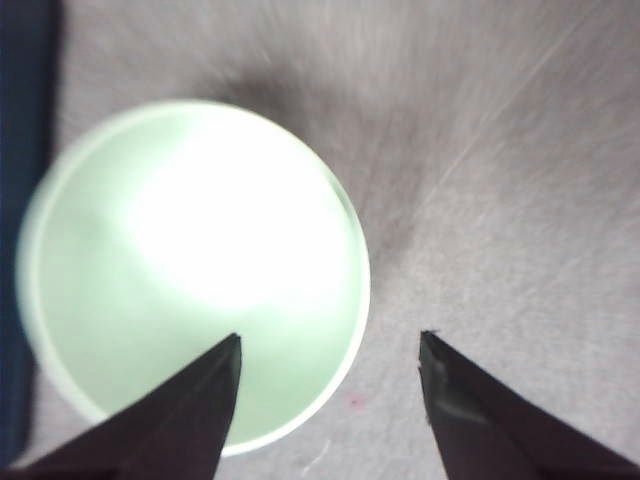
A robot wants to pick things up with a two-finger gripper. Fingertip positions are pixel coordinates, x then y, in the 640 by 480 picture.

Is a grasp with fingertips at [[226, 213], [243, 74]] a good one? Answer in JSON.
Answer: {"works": true}

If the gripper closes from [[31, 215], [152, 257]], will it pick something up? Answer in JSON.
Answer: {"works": true}

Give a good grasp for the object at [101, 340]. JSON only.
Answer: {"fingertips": [[230, 210], [232, 81]]}

